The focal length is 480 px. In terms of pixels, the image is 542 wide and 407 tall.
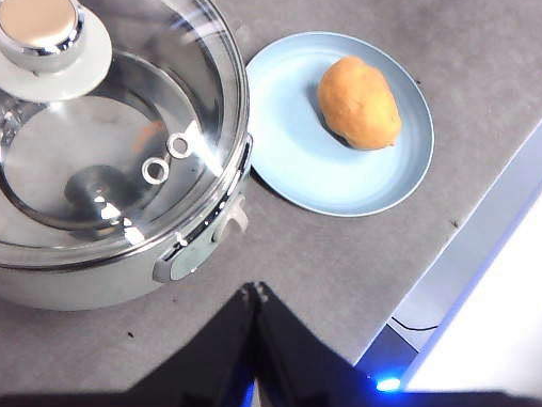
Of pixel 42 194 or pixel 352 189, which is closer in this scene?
pixel 42 194

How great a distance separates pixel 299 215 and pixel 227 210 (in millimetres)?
134

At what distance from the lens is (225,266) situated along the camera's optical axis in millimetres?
423

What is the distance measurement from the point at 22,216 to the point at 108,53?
151 millimetres

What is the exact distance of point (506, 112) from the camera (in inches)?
21.32

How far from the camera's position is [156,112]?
0.410 metres

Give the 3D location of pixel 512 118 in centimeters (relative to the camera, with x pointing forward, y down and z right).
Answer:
(54.0, -9.3, 26.3)

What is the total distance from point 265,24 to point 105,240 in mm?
337

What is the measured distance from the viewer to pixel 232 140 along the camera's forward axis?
33.1 cm

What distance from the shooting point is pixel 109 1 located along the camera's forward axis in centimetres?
35.9

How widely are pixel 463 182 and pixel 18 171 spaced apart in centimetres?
41.2

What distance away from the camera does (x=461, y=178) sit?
19.69 inches

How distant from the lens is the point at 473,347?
17.51 inches

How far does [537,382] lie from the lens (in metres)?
0.442

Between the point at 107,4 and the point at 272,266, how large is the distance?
25.0 cm

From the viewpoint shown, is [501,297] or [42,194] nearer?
[42,194]

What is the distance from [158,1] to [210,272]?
0.727 feet

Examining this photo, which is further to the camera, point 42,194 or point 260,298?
point 42,194

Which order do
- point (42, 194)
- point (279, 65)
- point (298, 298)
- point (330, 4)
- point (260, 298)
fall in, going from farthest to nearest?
point (330, 4) → point (279, 65) → point (298, 298) → point (42, 194) → point (260, 298)

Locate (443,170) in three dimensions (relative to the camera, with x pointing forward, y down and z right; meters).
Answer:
(0.500, -0.034, 0.175)

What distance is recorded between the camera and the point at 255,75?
48.4 centimetres

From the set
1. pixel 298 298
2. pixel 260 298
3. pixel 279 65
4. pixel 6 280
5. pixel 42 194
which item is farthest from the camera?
pixel 279 65

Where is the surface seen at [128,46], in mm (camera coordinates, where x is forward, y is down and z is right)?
(387, -127, -115)
